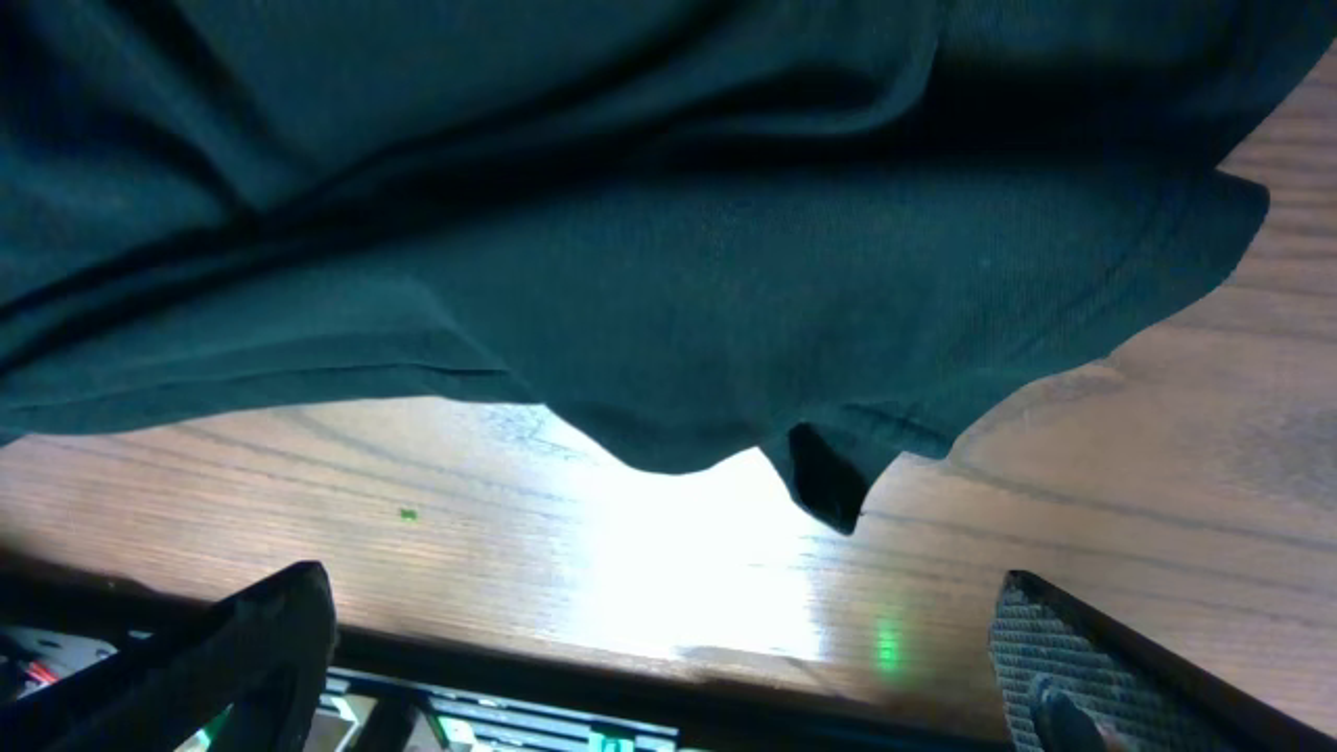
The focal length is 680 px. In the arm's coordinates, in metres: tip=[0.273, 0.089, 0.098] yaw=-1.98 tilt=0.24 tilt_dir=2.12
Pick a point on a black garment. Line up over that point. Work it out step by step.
Black garment: pixel (736, 226)
Going straight down, the gripper lands at: (717, 290)
Offset right in the image ≈ 0.004 m
Offset up in the image ≈ 0.016 m
Image right, in the arm's axes = (cos(yaw), sin(yaw)) = (cos(-1.98), sin(-1.98)) = (-0.398, -0.917)
Image up, in the arm's axes = (-sin(yaw), cos(yaw)) = (0.917, -0.398)
Move = offset right · image right + offset up · image up = 0.004 · (-0.398, -0.917) + 0.016 · (0.917, -0.398) = (0.013, -0.010) m
Target = tip + move = (0.273, 0.089) + (0.013, -0.010) = (0.286, 0.079) m
Distance to move = √(0.013² + (-0.010)²) = 0.016 m
Lined up before the move (within 0.02 m)? 0.016 < 0.02, so yes
